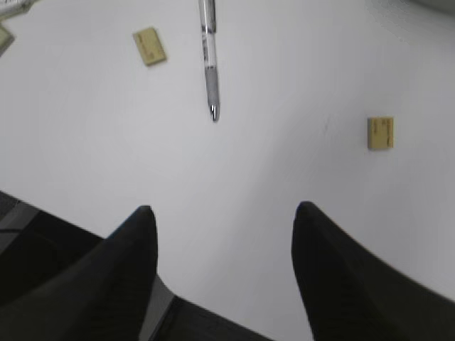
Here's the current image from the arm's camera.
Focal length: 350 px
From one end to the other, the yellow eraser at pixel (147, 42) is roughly 3.1 cm.
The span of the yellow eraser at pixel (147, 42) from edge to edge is 2.1 cm.
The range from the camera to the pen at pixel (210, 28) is 32.8 cm.
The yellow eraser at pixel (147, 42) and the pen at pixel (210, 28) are 6.1 cm apart.
